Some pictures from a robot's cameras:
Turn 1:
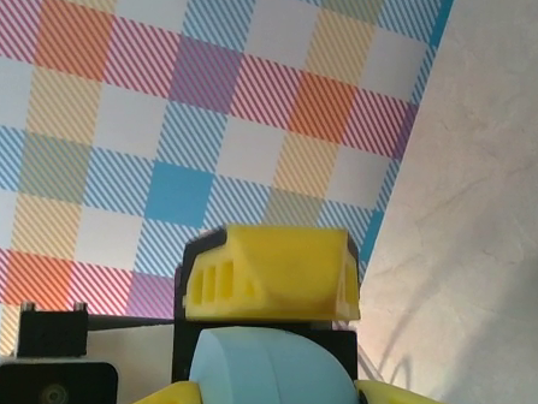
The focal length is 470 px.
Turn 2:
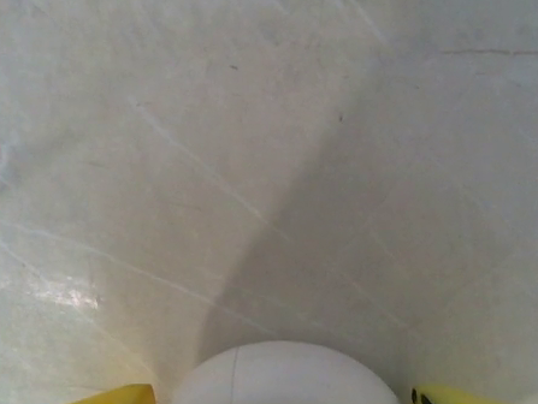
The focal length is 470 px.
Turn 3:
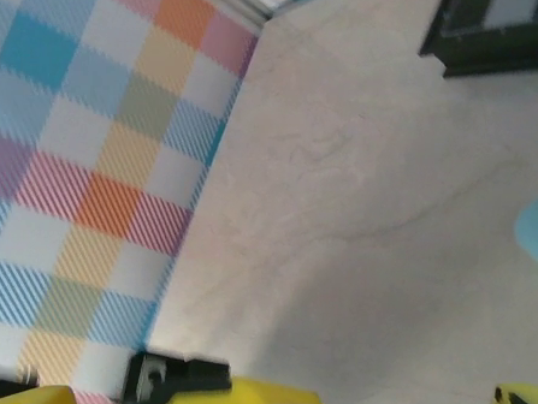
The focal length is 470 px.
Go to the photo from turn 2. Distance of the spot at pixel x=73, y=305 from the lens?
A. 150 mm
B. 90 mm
B
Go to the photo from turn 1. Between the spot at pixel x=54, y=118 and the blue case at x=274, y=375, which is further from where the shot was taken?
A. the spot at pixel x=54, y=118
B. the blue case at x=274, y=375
A
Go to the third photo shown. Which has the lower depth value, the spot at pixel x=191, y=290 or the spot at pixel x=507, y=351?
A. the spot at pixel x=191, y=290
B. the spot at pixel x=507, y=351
B
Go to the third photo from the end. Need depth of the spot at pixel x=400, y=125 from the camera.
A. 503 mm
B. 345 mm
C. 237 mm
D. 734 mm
D
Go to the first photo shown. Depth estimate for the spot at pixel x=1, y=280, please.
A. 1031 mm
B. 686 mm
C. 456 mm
B
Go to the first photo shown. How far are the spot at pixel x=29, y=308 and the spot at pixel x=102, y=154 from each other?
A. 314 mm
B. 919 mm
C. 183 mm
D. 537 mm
D
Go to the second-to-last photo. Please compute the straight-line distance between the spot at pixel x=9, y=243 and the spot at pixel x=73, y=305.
16 mm
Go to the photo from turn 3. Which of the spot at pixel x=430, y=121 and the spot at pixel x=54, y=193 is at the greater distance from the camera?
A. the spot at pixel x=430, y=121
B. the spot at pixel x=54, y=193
B
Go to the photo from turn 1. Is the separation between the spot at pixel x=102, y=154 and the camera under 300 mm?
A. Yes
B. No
B
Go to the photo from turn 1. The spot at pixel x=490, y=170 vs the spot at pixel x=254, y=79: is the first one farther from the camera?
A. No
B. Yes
A
